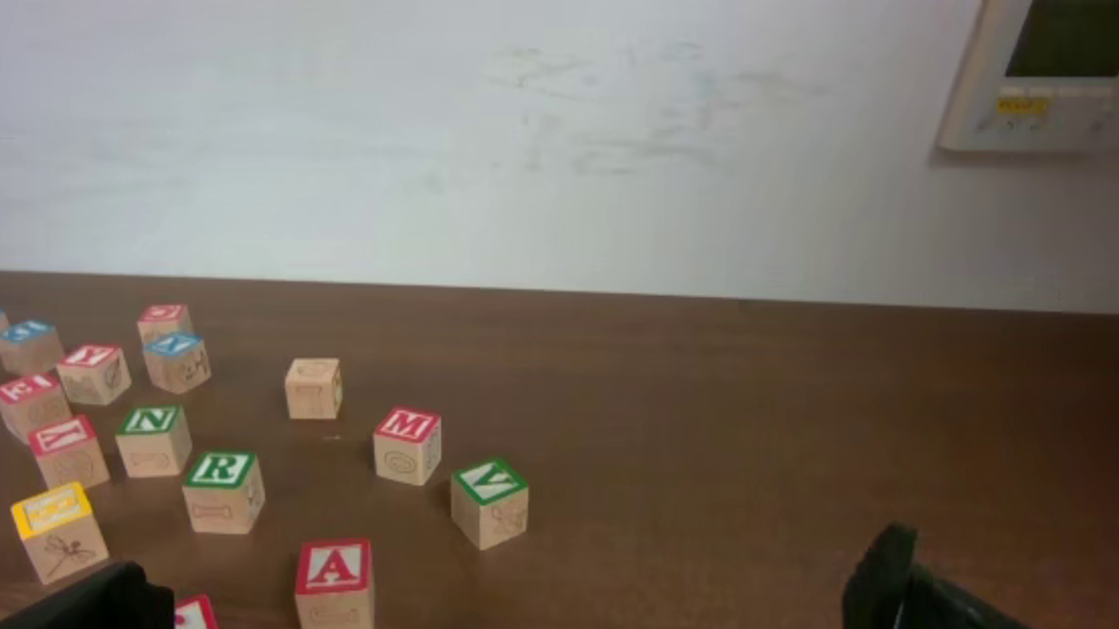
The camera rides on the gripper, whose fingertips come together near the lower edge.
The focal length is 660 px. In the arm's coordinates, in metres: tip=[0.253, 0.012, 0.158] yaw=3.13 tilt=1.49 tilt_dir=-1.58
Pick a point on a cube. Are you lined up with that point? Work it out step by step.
Cube: at (55, 518)
Spot straight below the gripper: below the image
Gap right in the image: about -0.199 m
Gap up in the image: about 0.167 m
Image right, in the arm's axes = (cos(yaw), sin(yaw)) = (cos(3.13), sin(3.13)) = (-1.000, 0.012)
Image up, in the arm's axes = (-sin(yaw), cos(yaw)) = (-0.012, -1.000)
Move = gap right * image right + gap up * image up = -0.199 * (-1.000, 0.012) + 0.167 * (-0.012, -1.000) = (0.197, -0.169) m
Target = tip + move = (0.253, 0.012) + (0.197, -0.169) = (0.450, -0.157) m
Length of the move = sqrt(0.197^2 + (-0.169)^2) = 0.260 m
Lined up (within 0.02 m)? 0.260 >= 0.02, so no
